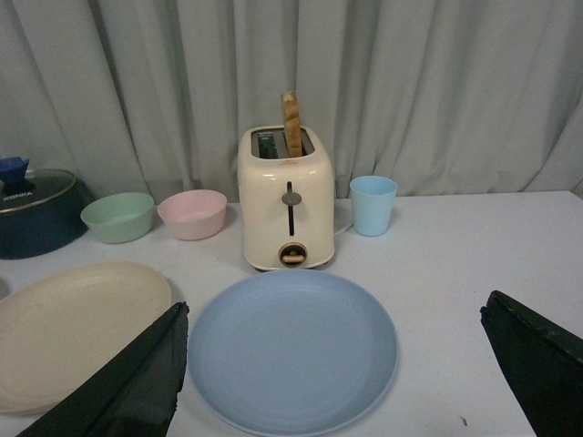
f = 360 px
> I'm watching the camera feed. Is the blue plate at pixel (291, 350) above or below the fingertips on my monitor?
below
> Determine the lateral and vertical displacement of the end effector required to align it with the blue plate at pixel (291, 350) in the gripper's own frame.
left by 9 mm; down by 257 mm
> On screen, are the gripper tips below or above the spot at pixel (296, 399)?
above
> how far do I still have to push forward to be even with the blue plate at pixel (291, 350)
roughly 204 mm
